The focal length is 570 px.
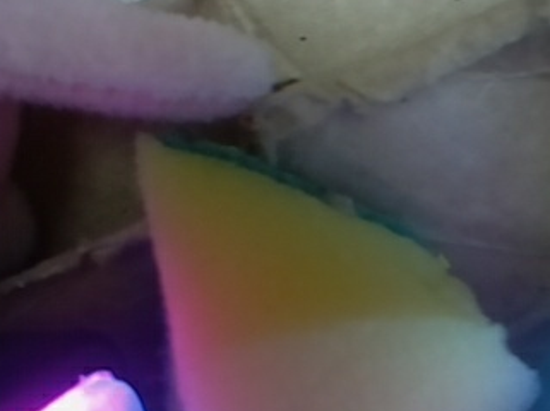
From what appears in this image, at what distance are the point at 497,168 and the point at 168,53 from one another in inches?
1.78

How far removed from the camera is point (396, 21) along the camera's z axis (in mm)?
70

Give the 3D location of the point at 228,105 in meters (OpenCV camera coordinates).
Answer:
(-0.005, -0.010, 0.057)

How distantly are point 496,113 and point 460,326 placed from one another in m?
0.031

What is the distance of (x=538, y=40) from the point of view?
6.7cm

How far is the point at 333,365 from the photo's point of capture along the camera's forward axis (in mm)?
51

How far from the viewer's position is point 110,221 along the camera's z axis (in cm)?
7.4

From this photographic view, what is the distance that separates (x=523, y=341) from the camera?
82 millimetres

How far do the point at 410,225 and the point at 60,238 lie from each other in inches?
1.80

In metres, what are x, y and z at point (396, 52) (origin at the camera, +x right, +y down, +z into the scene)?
(0.015, -0.019, 0.069)

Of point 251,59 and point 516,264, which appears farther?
point 516,264

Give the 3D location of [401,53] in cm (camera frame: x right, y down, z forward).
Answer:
(1.6, -1.9, 6.9)

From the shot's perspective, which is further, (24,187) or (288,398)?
(24,187)

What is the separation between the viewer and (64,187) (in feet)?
0.238

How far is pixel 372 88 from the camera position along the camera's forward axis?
0.226ft

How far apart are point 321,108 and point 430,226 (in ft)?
0.074

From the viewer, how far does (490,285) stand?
3.13 inches

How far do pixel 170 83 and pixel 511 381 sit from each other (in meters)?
0.046

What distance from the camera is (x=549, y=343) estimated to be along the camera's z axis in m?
0.082

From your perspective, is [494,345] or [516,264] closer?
[494,345]

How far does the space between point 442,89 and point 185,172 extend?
0.035 m
